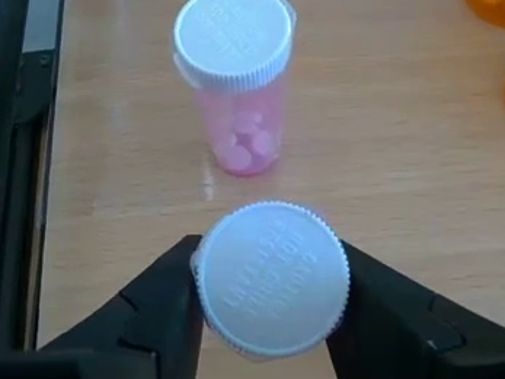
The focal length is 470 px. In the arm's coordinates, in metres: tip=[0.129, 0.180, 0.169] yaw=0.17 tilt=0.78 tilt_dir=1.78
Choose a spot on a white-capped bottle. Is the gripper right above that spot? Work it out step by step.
White-capped bottle: at (268, 279)
Where the gripper would land: (257, 262)
Offset right in the picture: about 0.001 m
Offset up in the picture: about -0.008 m
Picture right, in the arm's axes = (cos(yaw), sin(yaw)) = (cos(0.17), sin(0.17)) = (0.986, 0.169)
Picture up, in the arm's axes = (-sin(yaw), cos(yaw)) = (-0.169, 0.986)
Move = offset right * picture right + offset up * picture up = 0.001 * (0.986, 0.169) + (-0.008) * (-0.169, 0.986) = (0.002, -0.008) m
Target = tip + move = (0.129, 0.180) + (0.002, -0.008) = (0.131, 0.172) m
Distance to move = sqrt(0.002^2 + (-0.008)^2) = 0.008 m
Lined up (within 0.02 m)? 0.008 < 0.02, so yes
